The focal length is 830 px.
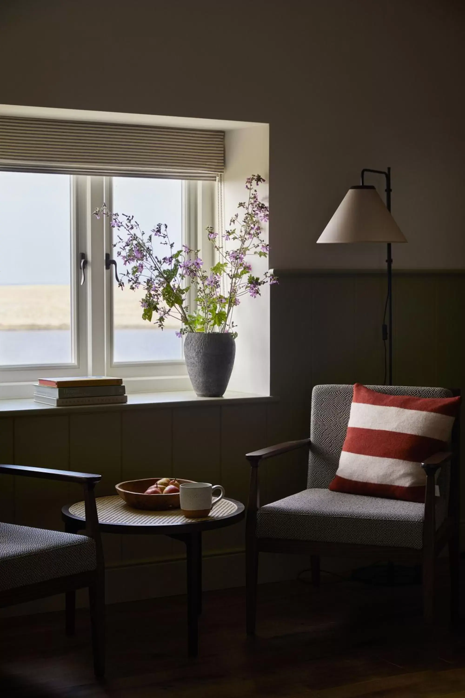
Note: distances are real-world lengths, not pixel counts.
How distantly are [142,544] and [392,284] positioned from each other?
152cm

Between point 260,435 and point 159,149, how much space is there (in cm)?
127

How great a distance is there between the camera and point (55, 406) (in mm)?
3090

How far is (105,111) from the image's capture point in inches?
125

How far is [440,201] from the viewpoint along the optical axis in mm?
3689

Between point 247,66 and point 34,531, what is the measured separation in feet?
6.53

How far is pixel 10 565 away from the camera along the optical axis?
2254mm

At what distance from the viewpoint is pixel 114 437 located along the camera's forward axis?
3178 mm

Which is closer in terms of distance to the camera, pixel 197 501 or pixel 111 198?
pixel 197 501

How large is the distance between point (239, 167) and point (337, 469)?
1.35 m

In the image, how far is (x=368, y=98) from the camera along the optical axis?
140 inches

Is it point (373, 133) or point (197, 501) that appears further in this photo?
point (373, 133)

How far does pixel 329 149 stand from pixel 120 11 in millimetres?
999

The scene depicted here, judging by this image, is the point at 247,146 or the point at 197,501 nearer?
the point at 197,501

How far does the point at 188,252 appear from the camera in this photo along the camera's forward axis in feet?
11.4

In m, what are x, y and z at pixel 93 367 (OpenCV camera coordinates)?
(-0.59, 0.08, 3.52)

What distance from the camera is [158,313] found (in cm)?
345

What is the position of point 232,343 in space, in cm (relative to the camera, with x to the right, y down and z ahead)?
(0, -2, 340)

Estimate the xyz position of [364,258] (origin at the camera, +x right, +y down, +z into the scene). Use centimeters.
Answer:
(57, -39, 358)

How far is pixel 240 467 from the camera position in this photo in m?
3.40

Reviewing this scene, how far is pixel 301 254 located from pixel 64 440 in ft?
4.01
